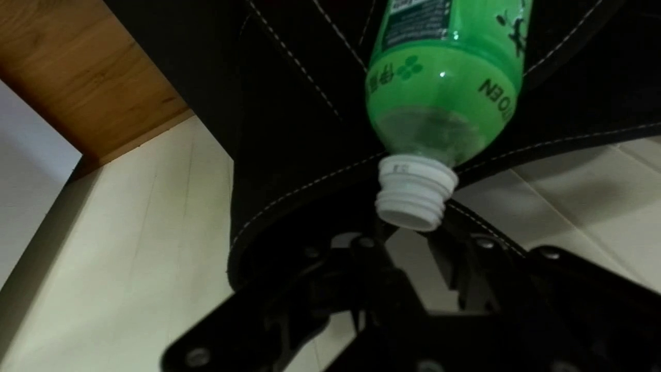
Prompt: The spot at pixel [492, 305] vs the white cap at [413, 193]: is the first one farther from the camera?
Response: no

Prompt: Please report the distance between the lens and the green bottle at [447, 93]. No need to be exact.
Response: approximately 144 millimeters

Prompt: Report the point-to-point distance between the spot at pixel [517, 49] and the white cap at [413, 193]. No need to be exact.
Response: approximately 75 millimeters

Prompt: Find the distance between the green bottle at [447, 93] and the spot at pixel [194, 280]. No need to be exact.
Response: approximately 432 millimeters

